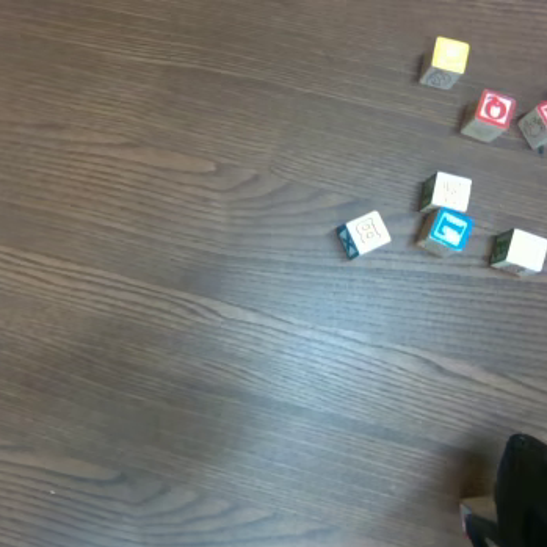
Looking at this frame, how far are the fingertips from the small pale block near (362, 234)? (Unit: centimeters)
Approx. 36.1 cm.

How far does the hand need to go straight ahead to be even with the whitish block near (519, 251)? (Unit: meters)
Approx. 0.326 m.

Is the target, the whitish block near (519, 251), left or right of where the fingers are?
Right.

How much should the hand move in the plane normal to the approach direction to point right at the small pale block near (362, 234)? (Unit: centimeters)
Right 11.7 cm and down 7.9 cm.

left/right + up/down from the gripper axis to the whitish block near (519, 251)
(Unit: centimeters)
Right 25.0 cm and down 9.2 cm.

